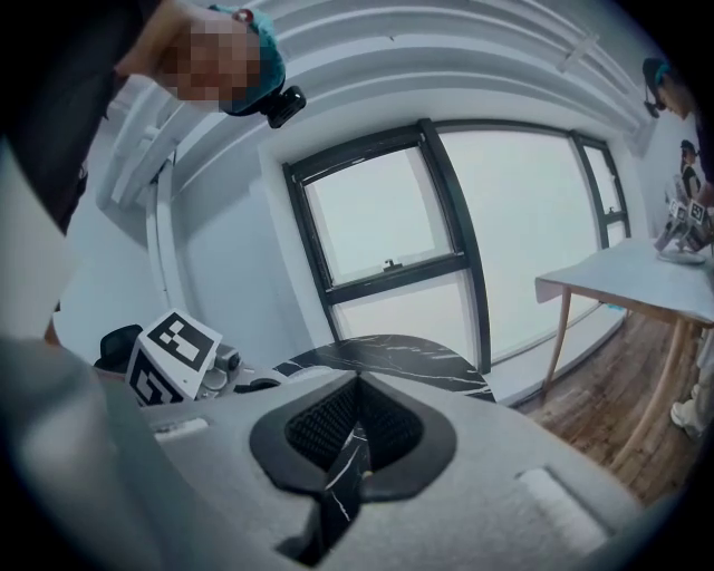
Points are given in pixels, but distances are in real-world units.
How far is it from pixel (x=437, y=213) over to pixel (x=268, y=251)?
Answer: approximately 95.6 centimeters
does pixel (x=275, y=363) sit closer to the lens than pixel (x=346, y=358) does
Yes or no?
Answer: no
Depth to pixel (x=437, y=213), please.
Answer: approximately 92.0 centimeters
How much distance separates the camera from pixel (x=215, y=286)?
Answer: approximately 79.5 centimeters
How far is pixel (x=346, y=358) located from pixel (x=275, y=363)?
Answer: approximately 47.7 centimeters
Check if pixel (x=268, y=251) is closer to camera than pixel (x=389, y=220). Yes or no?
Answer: yes
